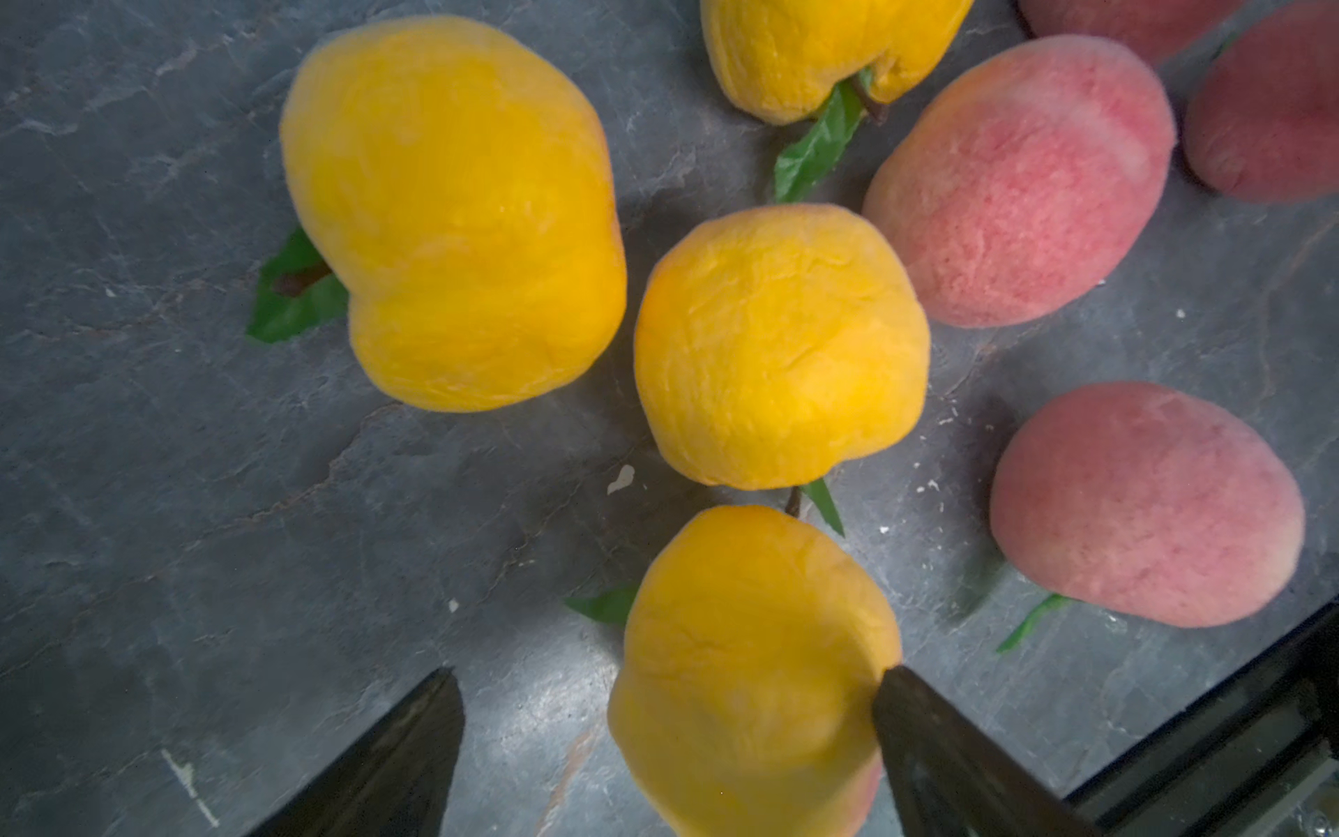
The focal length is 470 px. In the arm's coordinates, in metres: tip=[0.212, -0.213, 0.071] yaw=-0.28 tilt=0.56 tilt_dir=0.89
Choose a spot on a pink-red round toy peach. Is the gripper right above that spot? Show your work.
Pink-red round toy peach: at (1146, 501)
Where the gripper would land: (619, 588)
Error right in the picture ≈ 0.146 m
Error up in the picture ≈ 0.031 m
Picture right, in the arm's axes = (cos(yaw), sin(yaw)) = (cos(-0.28), sin(-0.28)) = (0.961, -0.276)
Picture up, in the arm's axes = (-sin(yaw), cos(yaw)) = (0.276, 0.961)
Move = error right × picture right + error up × picture up = 0.146 × (0.961, -0.276) + 0.031 × (0.276, 0.961) = (0.149, -0.011) m
Target = tip + move = (0.212, -0.213) + (0.149, -0.011) = (0.361, -0.224) m
Distance to move = √(0.149² + (-0.011)²) = 0.149 m
Lined up (within 0.02 m)? 0.149 ≥ 0.02, so no
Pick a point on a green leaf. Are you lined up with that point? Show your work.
Green leaf: at (1025, 626)
Where the gripper would land: (619, 588)
Error right in the picture ≈ 0.164 m
Error up in the picture ≈ -0.023 m
Picture right, in the arm's axes = (cos(yaw), sin(yaw)) = (cos(-0.28), sin(-0.28)) = (0.961, -0.276)
Picture up, in the arm's axes = (-sin(yaw), cos(yaw)) = (0.276, 0.961)
Move = error right × picture right + error up × picture up = 0.164 × (0.961, -0.276) + (-0.023) × (0.276, 0.961) = (0.151, -0.067) m
Target = tip + move = (0.212, -0.213) + (0.151, -0.067) = (0.363, -0.280) m
Distance to move = √(0.151² + (-0.067)²) = 0.165 m
Lined up (within 0.02 m)? 0.165 ≥ 0.02, so no
